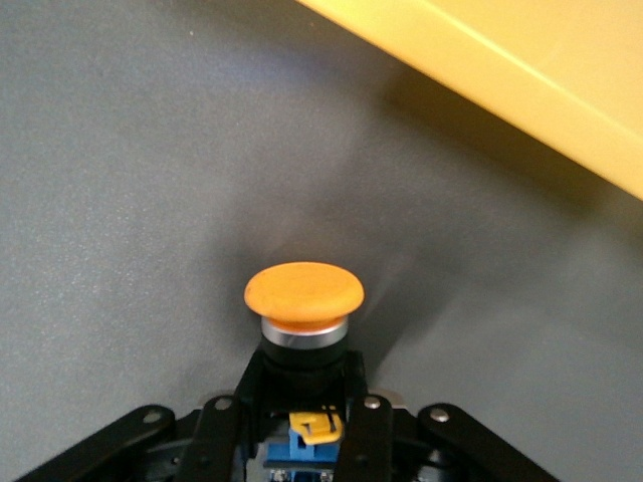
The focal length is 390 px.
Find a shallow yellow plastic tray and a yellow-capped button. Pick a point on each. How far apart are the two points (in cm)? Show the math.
Shallow yellow plastic tray: at (555, 65), depth ~ 13.2 cm
Yellow-capped button: at (302, 296), depth ~ 12.2 cm
Offset across the image ~ 11.6 cm
Depth offset = 13.2 - 12.2 = 1.0 cm
Total distance = sqrt(offset across the image**2 + depth offset**2) = sqrt(11.6**2 + 1.0**2) = 11.6 cm
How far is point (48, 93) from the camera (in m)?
0.119
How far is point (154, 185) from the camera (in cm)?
13.1
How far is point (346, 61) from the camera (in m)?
0.125
